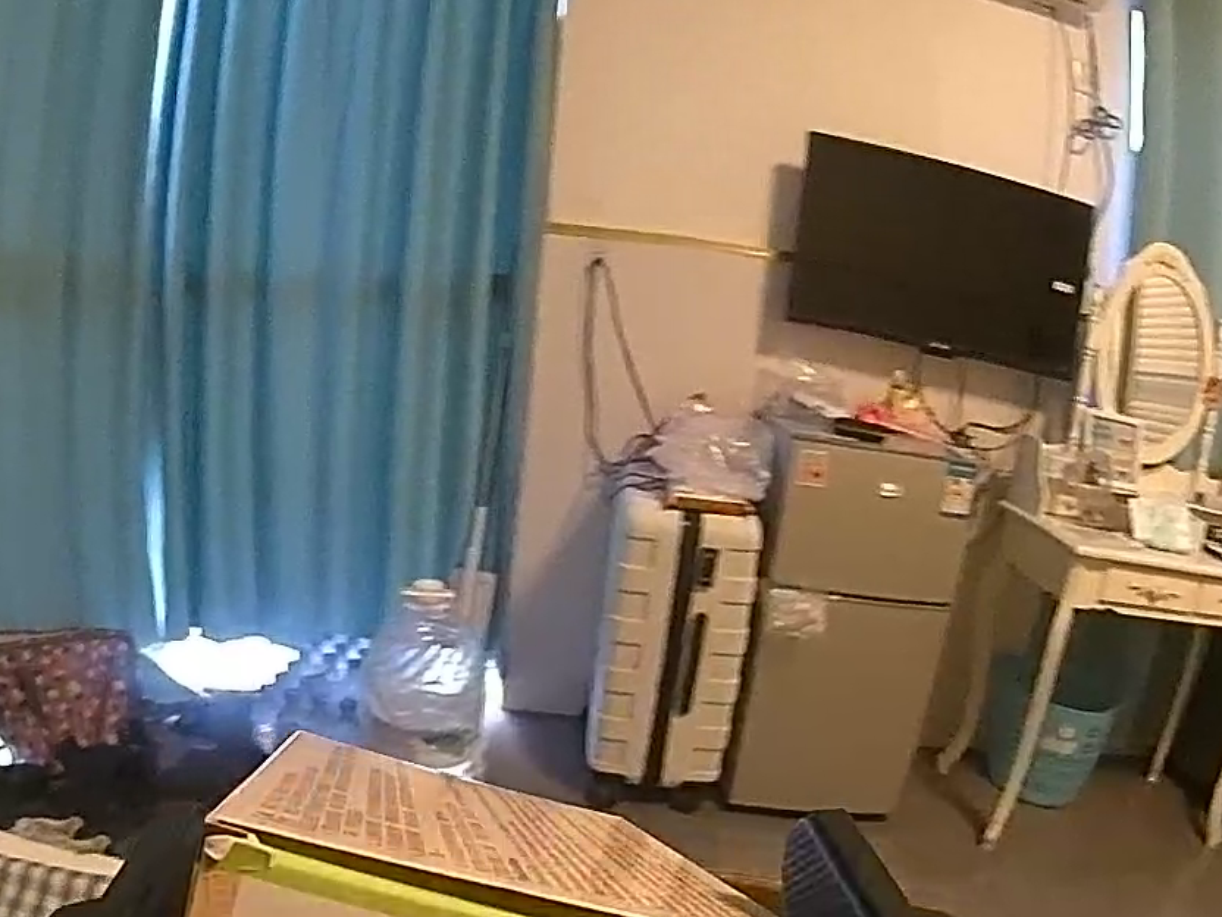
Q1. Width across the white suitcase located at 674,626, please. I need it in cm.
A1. I'd say 29 cm.

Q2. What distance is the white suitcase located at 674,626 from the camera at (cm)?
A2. Its depth is about 172 cm.

